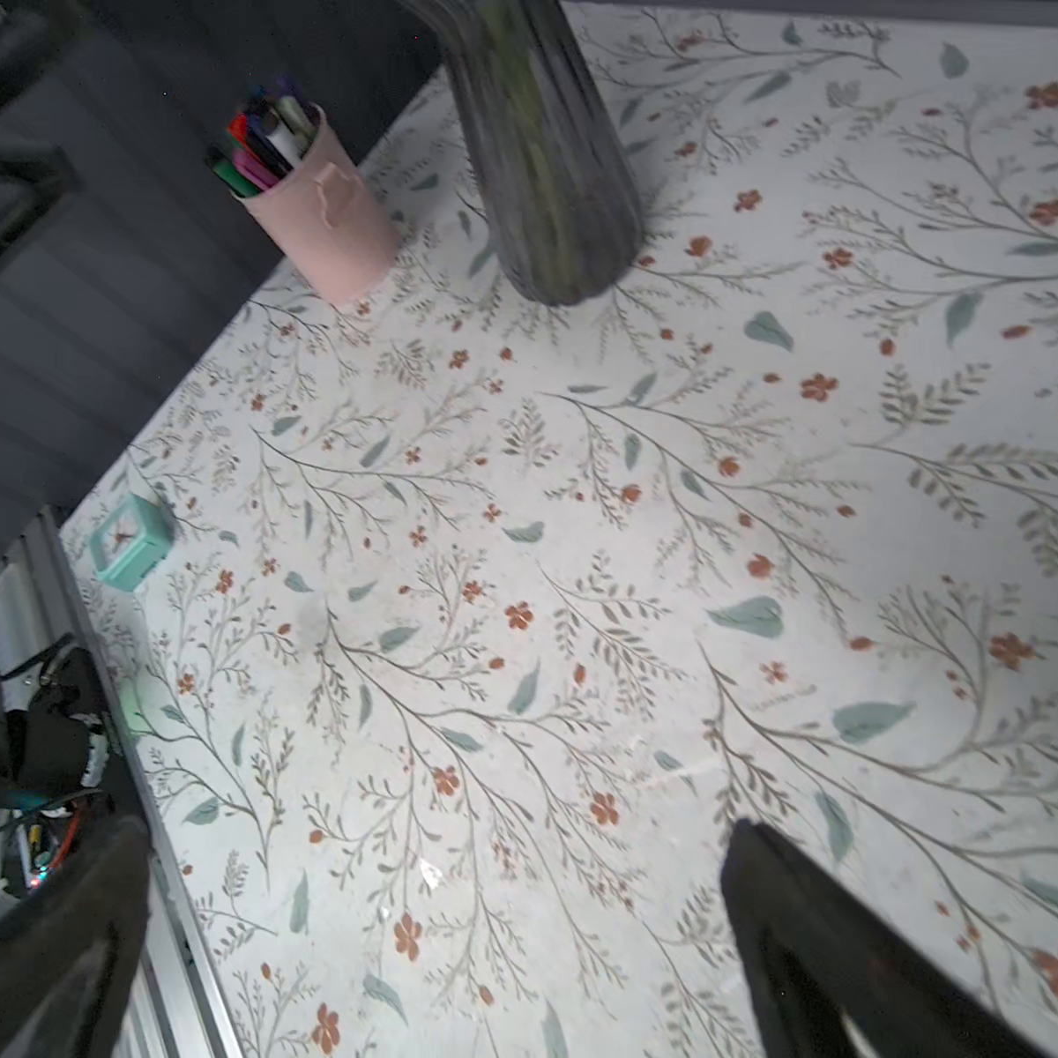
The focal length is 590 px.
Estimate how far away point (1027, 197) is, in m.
0.310
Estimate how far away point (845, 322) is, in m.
0.329
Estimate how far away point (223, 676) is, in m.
0.440
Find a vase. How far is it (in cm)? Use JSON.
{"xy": [562, 207], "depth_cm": 36.4}
